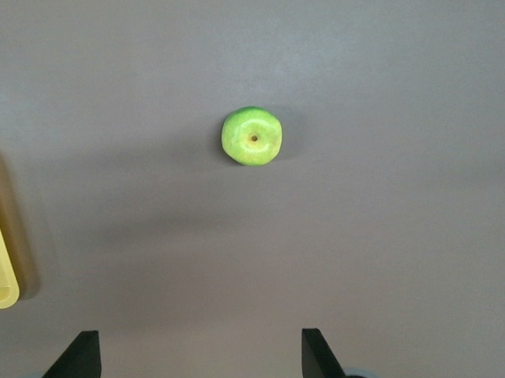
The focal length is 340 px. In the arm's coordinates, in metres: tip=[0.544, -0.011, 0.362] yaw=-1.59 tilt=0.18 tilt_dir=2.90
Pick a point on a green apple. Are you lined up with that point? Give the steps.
Green apple: pixel (250, 137)
Spot straight below the gripper: (223, 180)
Error right in the image ≈ 0.037 m
Error up in the image ≈ 0.069 m
Image right, in the arm's axes = (cos(yaw), sin(yaw)) = (cos(-1.59), sin(-1.59)) = (-0.019, -1.000)
Image up, in the arm's axes = (-sin(yaw), cos(yaw)) = (1.000, -0.019)
Move = error right × image right + error up × image up = 0.037 × (-0.019, -1.000) + 0.069 × (1.000, -0.019) = (0.068, -0.038) m
New position = tip + move = (0.544, -0.011) + (0.068, -0.038) = (0.612, -0.049) m
Distance to move = √(0.068² + (-0.038)²) = 0.078 m
Lined up (within 0.02 m)? 0.078 ≥ 0.02, so no
